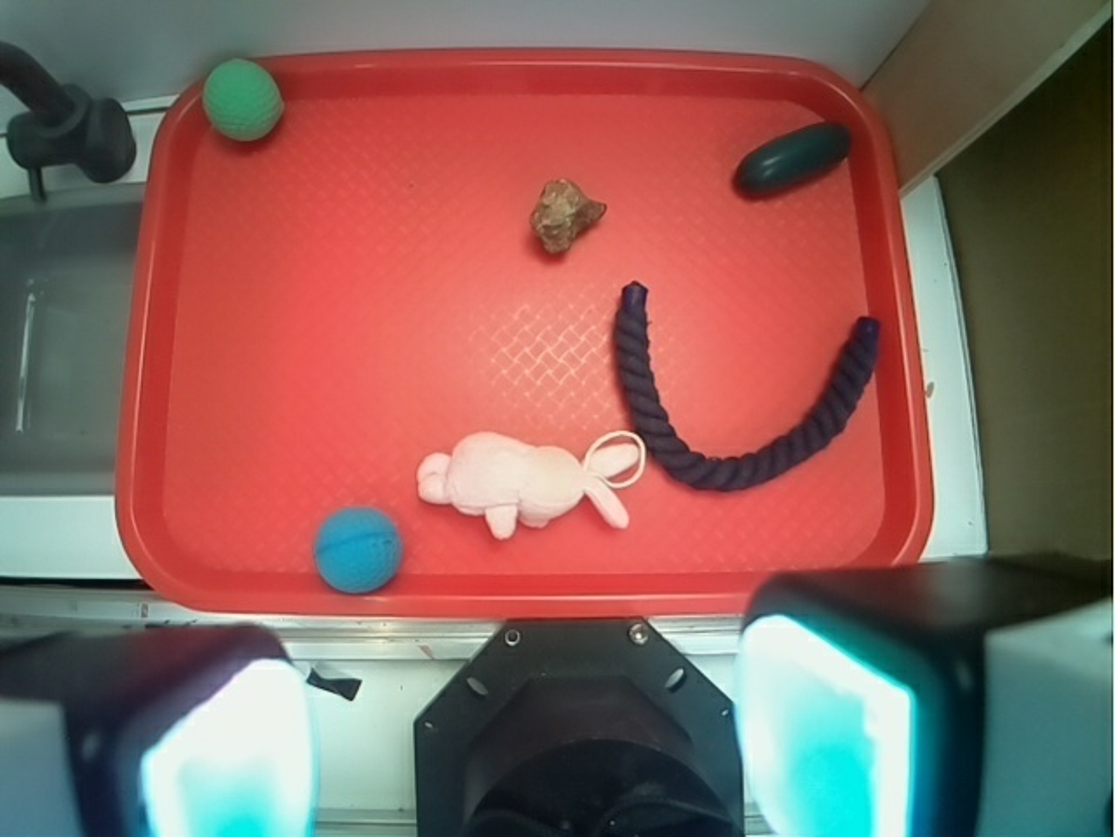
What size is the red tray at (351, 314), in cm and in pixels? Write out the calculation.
Physical size ≈ 40.7 cm
Edges: (129, 334), (915, 334)
Size in pixels = 915 − 129 = 786 px
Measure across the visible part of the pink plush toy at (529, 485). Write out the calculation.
Physical size ≈ 10.2 cm
Edges: (419, 487), (629, 484)
Size in pixels = √((629 − 419)² + (487 − 484)²) = 210 px
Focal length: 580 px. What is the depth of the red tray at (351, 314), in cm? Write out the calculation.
Distance = focal length × physical size / size in pixels = 580 × 40.7 / 786 = 30.0 cm
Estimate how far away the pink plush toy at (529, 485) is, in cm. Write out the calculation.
Distance = focal length × physical size / size in pixels = 580 × 10.2 / 210 = 28.2 cm
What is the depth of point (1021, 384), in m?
0.276
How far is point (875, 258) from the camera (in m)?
0.304
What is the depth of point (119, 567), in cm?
28.3
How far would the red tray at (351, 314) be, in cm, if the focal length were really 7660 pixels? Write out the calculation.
Distance = focal length × physical size / size in pixels = 7660 × 40.7 / 786 = 396.6 cm
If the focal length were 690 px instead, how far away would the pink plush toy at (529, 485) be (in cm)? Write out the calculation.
Distance = focal length × physical size / size in pixels = 690 × 10.2 / 210 = 33.5 cm
